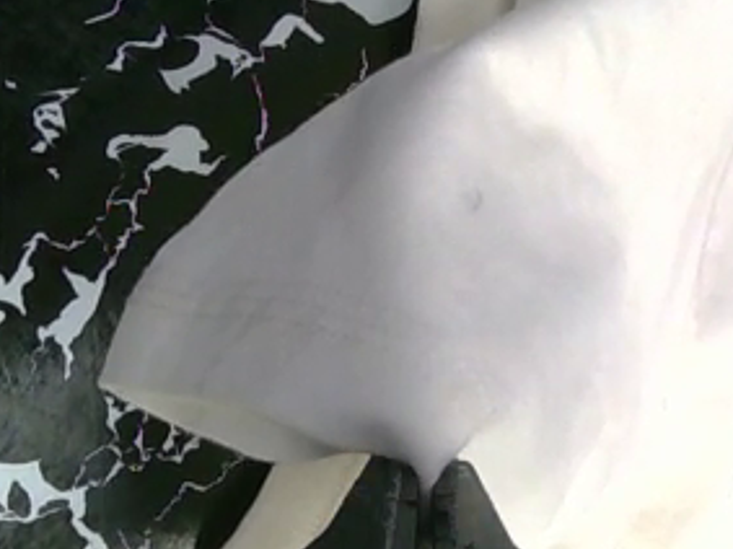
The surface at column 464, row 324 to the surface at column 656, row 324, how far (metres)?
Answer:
Around 0.081 m
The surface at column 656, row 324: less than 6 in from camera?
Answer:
No
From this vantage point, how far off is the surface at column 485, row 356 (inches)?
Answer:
Around 6.4 in
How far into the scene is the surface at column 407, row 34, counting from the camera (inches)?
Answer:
Around 9.1 in
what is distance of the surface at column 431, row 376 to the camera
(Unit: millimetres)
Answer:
Around 155 mm
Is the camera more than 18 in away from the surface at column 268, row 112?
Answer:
No
